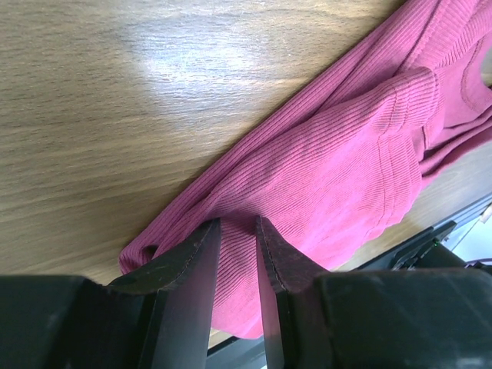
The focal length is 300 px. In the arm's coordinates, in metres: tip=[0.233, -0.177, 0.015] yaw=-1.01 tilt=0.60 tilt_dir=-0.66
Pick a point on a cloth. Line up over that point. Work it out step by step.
Cloth: pixel (337, 165)
Where the gripper would land: (236, 221)
Offset right in the image ≈ 0.058 m
Offset up in the image ≈ 0.017 m
Image right, in the arm's axes = (cos(yaw), sin(yaw)) = (cos(-1.01), sin(-1.01)) = (0.532, -0.847)
Image up, in the arm's axes = (-sin(yaw), cos(yaw)) = (0.847, 0.532)
Move = offset right × image right + offset up × image up = 0.058 × (0.532, -0.847) + 0.017 × (0.847, 0.532) = (0.045, -0.040) m
Goal = tip + move = (0.233, -0.177) + (0.045, -0.040) = (0.278, -0.217) m
Length of the move = √(0.045² + (-0.040)²) = 0.060 m
Lined up before the move (within 0.02 m)? 0.060 ≥ 0.02, so no
